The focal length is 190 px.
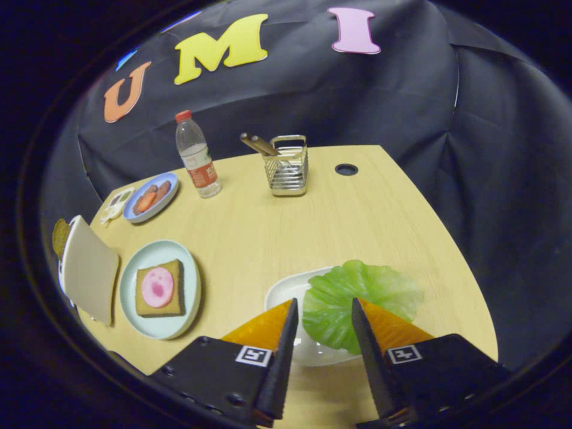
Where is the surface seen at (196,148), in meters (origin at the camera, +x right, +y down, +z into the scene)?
(-0.191, -0.153, 0.343)

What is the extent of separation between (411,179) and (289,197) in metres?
0.638

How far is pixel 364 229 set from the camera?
0.296 metres

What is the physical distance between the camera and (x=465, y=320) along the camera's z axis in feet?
0.406

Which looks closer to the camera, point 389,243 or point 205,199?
point 389,243

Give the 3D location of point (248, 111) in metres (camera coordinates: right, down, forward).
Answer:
(-0.156, -0.416, 0.580)

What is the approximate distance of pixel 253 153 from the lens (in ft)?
2.327

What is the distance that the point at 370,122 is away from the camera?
59.5 centimetres

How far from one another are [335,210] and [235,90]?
23.35 inches

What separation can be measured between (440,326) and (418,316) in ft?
0.129

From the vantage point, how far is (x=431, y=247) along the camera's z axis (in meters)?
0.236

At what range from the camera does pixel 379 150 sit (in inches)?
19.54

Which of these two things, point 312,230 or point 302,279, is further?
point 312,230

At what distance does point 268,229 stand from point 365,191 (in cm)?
21.2

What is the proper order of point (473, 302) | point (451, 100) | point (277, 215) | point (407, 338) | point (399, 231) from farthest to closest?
point (451, 100)
point (277, 215)
point (399, 231)
point (473, 302)
point (407, 338)

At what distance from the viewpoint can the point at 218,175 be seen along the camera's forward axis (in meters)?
0.516

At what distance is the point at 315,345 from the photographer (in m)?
0.167
